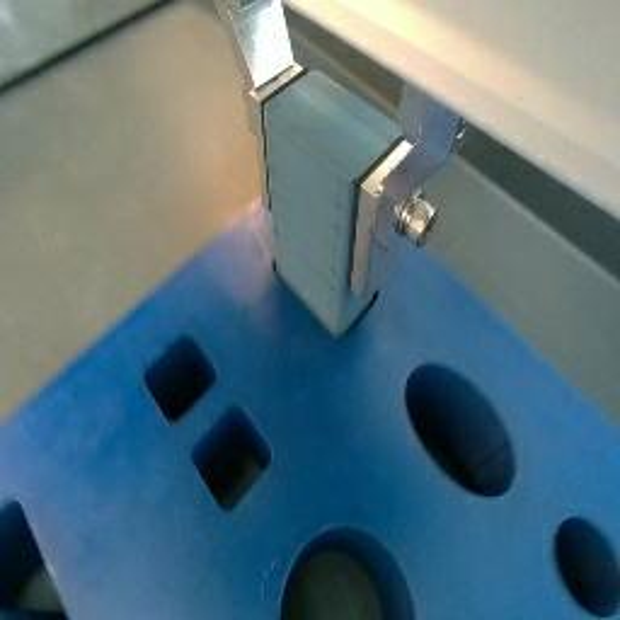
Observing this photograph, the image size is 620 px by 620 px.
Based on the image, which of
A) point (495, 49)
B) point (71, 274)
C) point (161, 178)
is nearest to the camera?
point (495, 49)

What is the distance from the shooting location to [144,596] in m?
0.117

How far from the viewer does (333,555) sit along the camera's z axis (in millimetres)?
162

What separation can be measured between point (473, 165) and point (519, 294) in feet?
0.284

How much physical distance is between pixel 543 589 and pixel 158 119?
1.012 ft

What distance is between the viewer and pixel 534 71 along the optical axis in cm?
6.4

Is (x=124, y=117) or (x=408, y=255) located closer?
(x=408, y=255)

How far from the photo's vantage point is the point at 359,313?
15.7 cm

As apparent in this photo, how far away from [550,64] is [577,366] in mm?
197

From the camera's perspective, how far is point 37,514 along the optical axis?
126mm

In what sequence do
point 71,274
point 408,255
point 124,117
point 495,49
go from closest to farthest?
point 495,49, point 408,255, point 71,274, point 124,117

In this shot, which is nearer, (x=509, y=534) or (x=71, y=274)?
(x=509, y=534)

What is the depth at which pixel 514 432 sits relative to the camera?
144 millimetres

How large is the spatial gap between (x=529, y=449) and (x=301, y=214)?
10.8cm

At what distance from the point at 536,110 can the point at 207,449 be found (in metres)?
0.129

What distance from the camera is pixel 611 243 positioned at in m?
0.236

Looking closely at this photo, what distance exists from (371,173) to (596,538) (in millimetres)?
126

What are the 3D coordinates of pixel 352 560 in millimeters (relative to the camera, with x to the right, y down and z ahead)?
(21, 81, 161)

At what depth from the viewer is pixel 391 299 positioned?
0.167 meters

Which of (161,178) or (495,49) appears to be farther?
(161,178)

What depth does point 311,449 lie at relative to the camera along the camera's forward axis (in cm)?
13.8

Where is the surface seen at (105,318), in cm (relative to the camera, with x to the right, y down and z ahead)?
(-11.3, 0.4, 21.4)

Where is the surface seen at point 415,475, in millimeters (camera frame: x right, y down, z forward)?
(40, 45, 136)
